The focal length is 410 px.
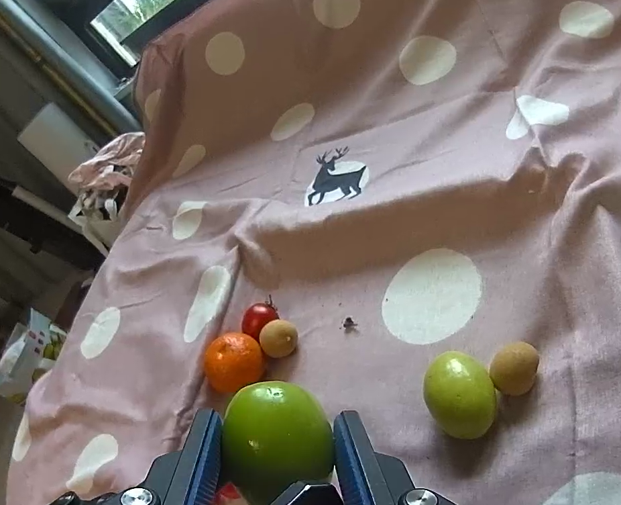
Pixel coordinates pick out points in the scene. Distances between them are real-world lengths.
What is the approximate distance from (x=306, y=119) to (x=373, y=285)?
30.3 centimetres

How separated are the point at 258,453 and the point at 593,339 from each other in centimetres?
16.4

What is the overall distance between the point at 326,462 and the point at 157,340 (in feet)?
0.98

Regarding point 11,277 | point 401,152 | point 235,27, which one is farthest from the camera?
point 11,277

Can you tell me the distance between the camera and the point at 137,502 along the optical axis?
0.218ft

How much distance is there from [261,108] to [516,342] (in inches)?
19.40

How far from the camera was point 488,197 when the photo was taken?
0.25 meters

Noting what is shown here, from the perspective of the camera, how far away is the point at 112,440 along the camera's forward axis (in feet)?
1.02

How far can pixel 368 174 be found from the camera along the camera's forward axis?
1.230 ft

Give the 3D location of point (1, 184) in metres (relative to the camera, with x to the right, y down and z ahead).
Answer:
(-0.997, -0.268, 1.074)

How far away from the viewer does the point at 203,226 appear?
1.503 ft

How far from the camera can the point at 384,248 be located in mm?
295

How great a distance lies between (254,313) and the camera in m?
0.30

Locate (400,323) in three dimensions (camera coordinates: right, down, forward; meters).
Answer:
(0.058, 0.044, 0.255)

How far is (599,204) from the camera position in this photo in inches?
7.68

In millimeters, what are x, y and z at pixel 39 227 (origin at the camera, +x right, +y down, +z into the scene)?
(-907, -118, 1187)

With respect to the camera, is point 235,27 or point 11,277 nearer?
point 235,27

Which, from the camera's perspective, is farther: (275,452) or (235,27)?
(235,27)

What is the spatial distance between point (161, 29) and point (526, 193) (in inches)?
52.48

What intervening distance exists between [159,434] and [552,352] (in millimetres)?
255

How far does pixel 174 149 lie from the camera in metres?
0.66

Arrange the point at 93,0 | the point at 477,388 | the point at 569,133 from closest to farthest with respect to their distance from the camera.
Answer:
1. the point at 477,388
2. the point at 569,133
3. the point at 93,0

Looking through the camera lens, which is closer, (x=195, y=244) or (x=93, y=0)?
(x=195, y=244)
